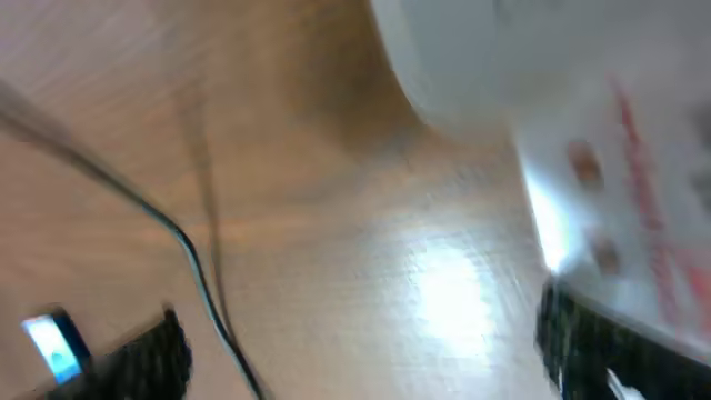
For the fingers to line up with the phone at (50,328), the hand should shift 0.250 metres to the left.
Only counting the approach direction, the phone at (50,328) is forward of the fingertip plane by 0.150 metres.
